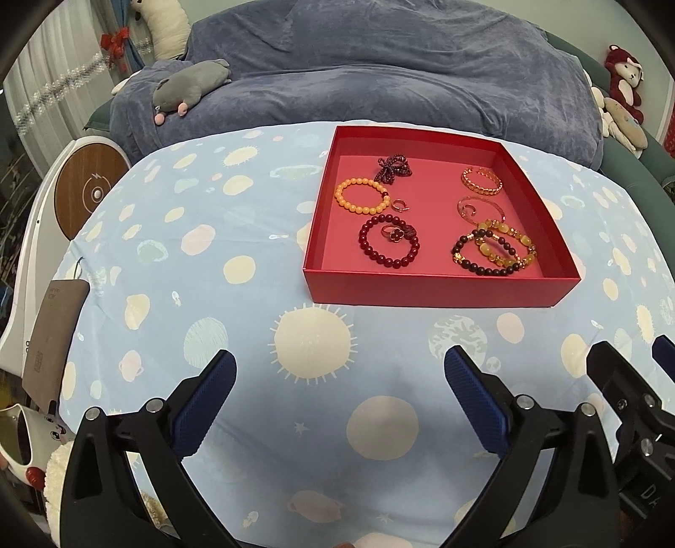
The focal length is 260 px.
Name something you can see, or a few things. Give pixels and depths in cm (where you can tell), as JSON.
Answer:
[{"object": "brown tag", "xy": [53, 333]}, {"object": "sofa", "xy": [380, 63], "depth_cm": 86.0}, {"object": "tray", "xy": [439, 291], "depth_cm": 18.3}, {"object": "desk", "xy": [211, 261], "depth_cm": 25.0}]

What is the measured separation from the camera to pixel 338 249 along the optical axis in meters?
0.25

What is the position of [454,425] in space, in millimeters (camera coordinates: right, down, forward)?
(84, 109, 151)

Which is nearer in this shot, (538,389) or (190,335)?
(538,389)

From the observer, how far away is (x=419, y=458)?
0.14 m

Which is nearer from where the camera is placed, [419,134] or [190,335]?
[190,335]

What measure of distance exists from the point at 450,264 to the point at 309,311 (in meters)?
0.14

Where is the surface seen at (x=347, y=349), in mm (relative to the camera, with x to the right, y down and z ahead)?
(7, 58, 192)

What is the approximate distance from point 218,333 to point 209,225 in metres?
0.15

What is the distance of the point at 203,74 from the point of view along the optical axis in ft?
2.53

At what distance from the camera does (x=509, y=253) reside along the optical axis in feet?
0.76

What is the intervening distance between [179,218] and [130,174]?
341mm

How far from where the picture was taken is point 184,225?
0.29 metres

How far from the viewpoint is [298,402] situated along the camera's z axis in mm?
170

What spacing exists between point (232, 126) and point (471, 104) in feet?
2.80

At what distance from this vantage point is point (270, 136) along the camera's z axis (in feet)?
1.36

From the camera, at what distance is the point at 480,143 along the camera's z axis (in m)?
0.29

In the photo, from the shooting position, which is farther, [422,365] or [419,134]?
[419,134]
